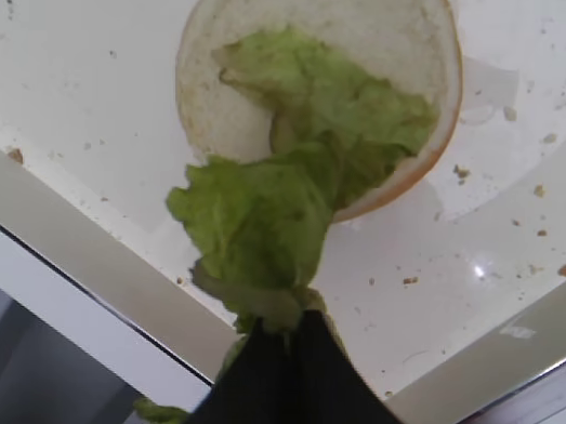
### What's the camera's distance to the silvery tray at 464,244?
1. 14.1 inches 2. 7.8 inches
2

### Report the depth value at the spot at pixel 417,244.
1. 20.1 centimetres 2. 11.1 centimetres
1

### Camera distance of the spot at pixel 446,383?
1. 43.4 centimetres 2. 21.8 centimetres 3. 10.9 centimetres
2

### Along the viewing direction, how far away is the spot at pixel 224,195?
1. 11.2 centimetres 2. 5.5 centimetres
1

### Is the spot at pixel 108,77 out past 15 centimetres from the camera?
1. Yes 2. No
1

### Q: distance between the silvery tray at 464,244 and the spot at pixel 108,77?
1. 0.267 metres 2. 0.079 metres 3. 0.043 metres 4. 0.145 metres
4

